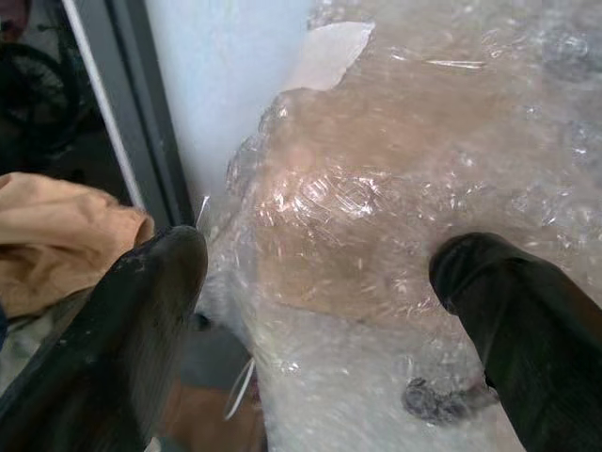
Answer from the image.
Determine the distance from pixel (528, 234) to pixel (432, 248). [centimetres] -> 2.5
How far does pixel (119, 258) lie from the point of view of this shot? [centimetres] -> 7.7
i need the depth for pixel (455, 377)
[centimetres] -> 12.4
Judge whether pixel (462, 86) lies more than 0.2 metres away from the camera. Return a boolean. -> false
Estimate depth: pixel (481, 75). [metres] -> 0.109
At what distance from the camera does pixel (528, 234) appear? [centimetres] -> 9.9
